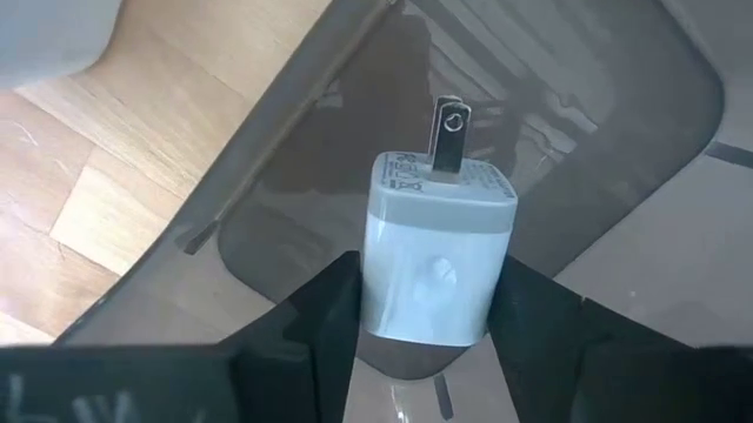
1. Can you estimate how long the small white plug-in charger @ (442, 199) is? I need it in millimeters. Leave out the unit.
59
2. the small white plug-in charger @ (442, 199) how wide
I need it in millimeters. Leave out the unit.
33
